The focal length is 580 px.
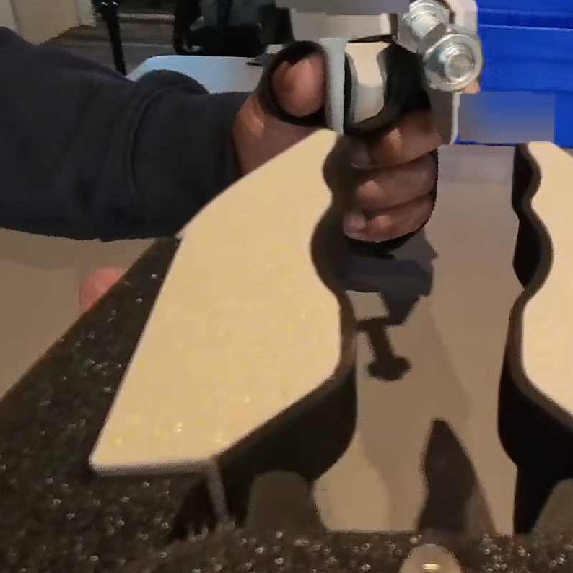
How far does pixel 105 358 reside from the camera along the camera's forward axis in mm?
84

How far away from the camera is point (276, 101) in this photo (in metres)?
0.231

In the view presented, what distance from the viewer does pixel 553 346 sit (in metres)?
0.073

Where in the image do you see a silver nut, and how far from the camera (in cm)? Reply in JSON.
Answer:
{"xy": [434, 60], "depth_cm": 13.9}

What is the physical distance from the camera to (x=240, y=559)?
0.059m

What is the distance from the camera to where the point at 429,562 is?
0.056 metres

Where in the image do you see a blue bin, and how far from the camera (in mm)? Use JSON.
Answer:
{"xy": [558, 52], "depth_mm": 380}
